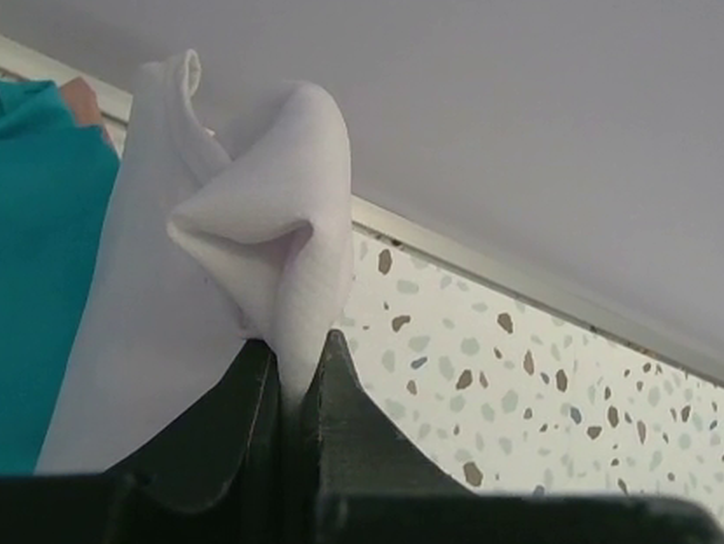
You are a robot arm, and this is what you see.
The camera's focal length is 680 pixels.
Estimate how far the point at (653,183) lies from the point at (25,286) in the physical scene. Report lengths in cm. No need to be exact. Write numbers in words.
Thirty-seven centimetres

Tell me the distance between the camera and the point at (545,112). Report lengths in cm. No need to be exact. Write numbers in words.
Thirty-nine centimetres

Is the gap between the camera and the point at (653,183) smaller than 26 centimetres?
No

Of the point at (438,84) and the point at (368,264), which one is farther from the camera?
The point at (368,264)

